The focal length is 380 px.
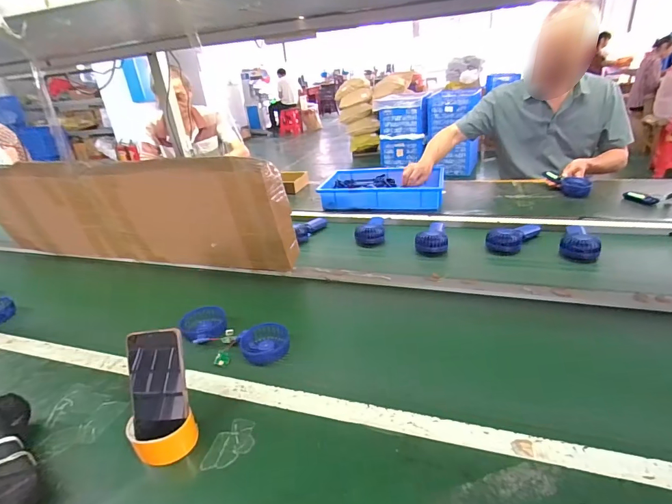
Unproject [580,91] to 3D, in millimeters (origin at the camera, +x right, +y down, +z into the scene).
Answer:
(828, -541, 1280)

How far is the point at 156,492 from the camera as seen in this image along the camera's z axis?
0.494 meters

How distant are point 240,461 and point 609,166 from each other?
1.418 m

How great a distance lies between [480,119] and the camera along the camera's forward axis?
1.398 m

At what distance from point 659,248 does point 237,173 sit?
1058 mm

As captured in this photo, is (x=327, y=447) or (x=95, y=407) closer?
(x=327, y=447)

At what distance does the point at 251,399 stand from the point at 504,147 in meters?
1.297

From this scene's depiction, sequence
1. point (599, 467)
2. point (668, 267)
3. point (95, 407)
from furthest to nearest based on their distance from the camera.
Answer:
point (668, 267), point (95, 407), point (599, 467)

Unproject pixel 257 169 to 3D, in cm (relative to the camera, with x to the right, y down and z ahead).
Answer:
(-16.3, -17.0, 80.0)

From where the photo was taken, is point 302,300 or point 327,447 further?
point 302,300

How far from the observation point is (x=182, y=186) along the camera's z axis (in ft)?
2.815

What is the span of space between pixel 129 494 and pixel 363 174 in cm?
119.6

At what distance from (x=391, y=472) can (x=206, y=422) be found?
0.912ft

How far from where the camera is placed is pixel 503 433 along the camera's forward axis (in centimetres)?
50.2

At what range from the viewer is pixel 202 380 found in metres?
0.645

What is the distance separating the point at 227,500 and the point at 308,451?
0.111 meters

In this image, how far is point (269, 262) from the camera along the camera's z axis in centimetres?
93.5

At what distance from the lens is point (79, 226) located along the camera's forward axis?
1089mm

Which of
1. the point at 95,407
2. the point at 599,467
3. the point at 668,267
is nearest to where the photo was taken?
the point at 599,467

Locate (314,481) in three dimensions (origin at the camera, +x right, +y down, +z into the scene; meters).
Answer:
(-0.026, 0.287, 0.480)

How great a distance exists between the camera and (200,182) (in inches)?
32.89

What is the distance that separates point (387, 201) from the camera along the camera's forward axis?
4.051 feet
